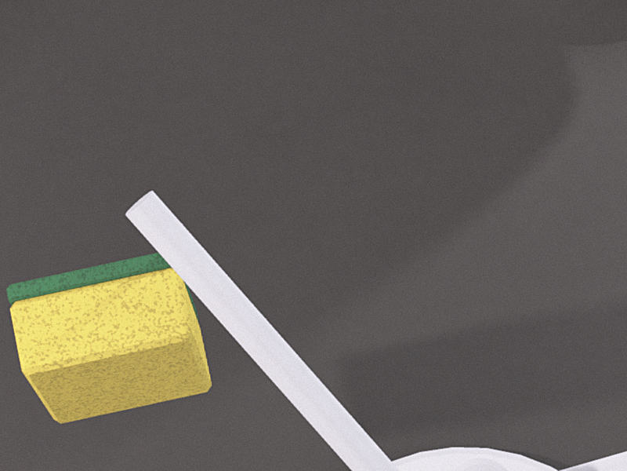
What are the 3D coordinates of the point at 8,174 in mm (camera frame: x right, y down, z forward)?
(-129, -26, 1217)

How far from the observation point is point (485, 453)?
116.5cm

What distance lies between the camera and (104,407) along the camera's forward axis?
1058 millimetres

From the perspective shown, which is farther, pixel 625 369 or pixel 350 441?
pixel 625 369

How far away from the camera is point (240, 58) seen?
1226 mm

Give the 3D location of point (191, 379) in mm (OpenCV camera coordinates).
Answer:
(-44, 52, 1044)

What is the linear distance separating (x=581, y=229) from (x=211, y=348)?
0.162 m

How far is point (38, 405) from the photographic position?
1191 millimetres

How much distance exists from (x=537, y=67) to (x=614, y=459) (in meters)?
0.418

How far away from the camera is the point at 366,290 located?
119.8cm

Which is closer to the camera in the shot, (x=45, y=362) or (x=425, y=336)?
(x=45, y=362)

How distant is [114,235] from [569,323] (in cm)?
19.3

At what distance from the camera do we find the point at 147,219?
0.945 metres

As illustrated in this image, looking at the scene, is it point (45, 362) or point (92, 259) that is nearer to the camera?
point (45, 362)

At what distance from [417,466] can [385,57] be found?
0.179 m

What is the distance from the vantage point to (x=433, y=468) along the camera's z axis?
3.818ft

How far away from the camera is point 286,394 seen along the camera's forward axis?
0.960 metres
